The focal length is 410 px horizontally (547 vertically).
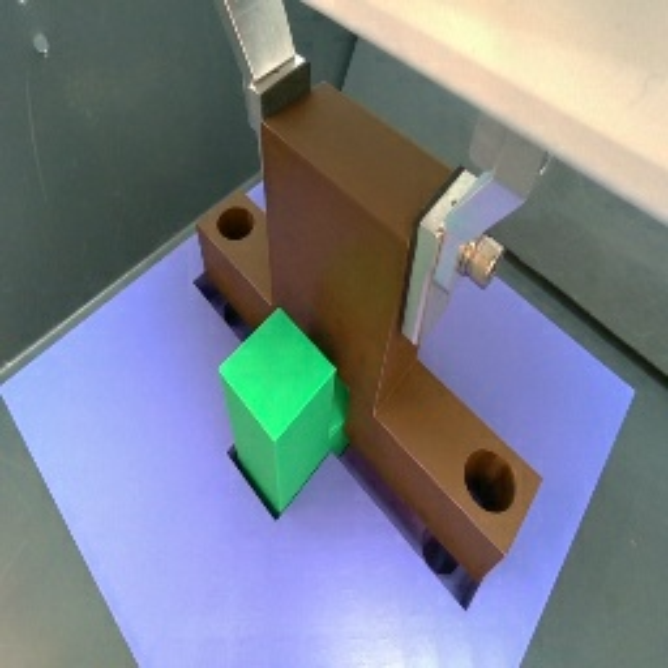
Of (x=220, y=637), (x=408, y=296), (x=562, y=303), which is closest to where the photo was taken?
(x=408, y=296)

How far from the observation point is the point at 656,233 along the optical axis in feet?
0.907

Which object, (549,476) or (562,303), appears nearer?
(549,476)

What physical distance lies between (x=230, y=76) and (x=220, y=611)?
279 millimetres

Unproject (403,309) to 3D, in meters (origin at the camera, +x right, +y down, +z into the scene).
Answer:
(0.023, -0.006, 0.125)

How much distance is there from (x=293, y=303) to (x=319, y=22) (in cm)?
26.7

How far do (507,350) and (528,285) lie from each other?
11.9cm

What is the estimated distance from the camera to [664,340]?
27.7 cm

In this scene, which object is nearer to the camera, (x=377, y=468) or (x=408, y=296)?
(x=408, y=296)

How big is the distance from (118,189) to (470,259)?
10.11 inches

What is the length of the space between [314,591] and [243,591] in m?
0.028

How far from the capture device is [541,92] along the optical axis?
0.067 meters

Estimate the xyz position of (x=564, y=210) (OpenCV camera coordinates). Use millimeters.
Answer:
(179, -69, 303)

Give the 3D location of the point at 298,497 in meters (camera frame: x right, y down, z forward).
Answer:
(-0.012, 0.054, 0.178)

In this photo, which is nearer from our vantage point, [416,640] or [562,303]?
[416,640]

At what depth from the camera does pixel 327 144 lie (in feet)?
0.402

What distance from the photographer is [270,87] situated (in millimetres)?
125

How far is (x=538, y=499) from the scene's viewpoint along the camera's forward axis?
7.23 inches

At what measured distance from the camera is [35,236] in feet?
0.821

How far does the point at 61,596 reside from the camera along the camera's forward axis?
20.2cm

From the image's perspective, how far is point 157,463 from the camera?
181mm

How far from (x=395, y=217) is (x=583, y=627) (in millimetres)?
208

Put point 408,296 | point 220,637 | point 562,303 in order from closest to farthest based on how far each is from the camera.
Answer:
1. point 408,296
2. point 220,637
3. point 562,303
